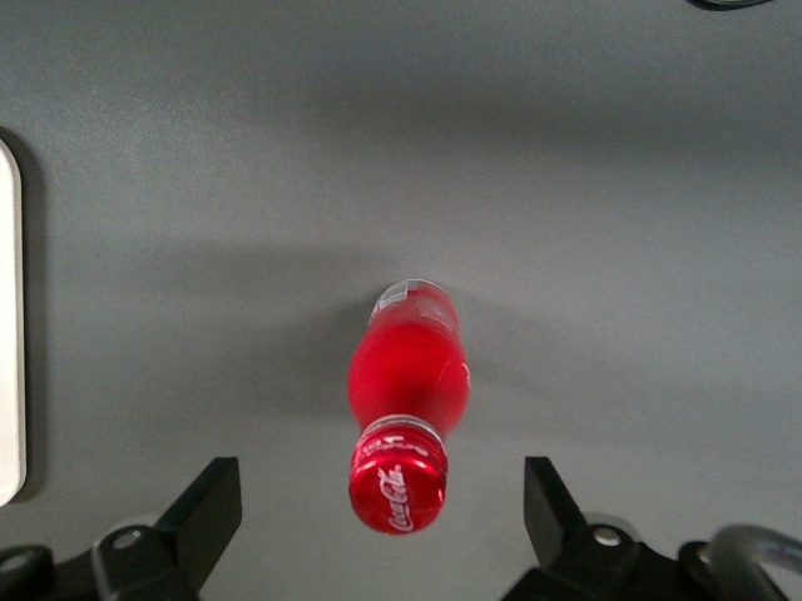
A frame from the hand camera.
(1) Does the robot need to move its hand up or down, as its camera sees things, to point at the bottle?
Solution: up
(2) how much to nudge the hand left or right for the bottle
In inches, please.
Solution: right: 0.4
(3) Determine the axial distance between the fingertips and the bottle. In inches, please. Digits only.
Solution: 0.4
